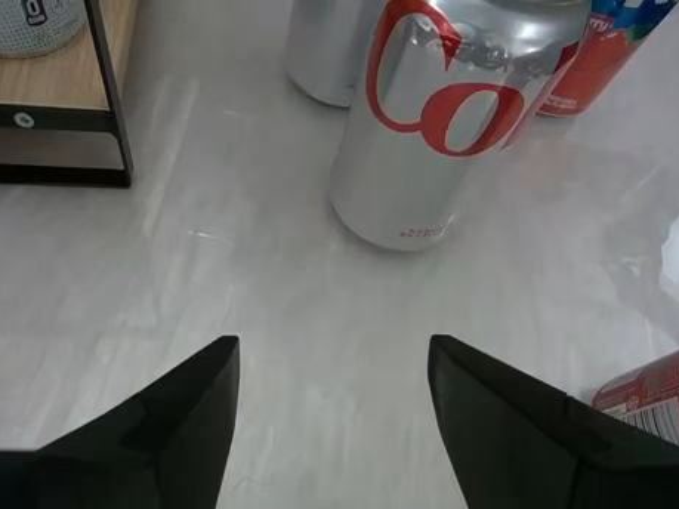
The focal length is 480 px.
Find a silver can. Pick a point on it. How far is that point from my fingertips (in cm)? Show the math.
Where the fingertips would meet: at (330, 355), depth ~ 11.0 cm
Silver can: at (468, 56), depth ~ 13.7 cm
Ahead = object depth - fingertip depth = 13.7 - 11.0 = 2.7 cm
Right of the fingertips ~ 4.2 cm
Down from the fingertips ~ -8.1 cm
Distance = sqrt(ahead**2 + right**2 + down**2) = sqrt(2.7**2 + 4.2**2 + (-8.1)**2) = 9.5 cm
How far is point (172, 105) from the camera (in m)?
0.260
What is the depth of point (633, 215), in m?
0.268
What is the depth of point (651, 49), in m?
0.360
